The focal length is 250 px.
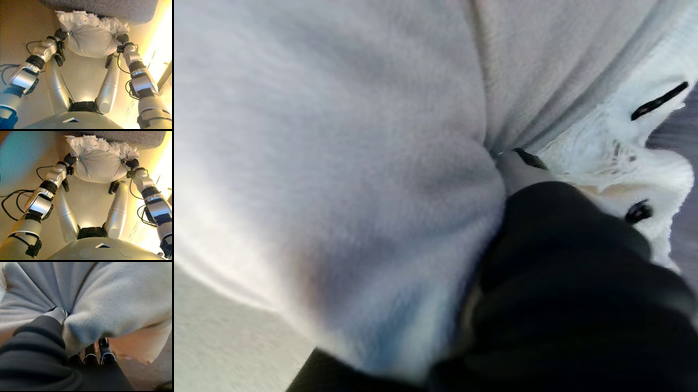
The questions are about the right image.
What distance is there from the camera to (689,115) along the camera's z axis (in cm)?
13.7

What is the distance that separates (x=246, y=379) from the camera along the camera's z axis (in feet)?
1.22

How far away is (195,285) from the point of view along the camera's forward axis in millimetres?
335
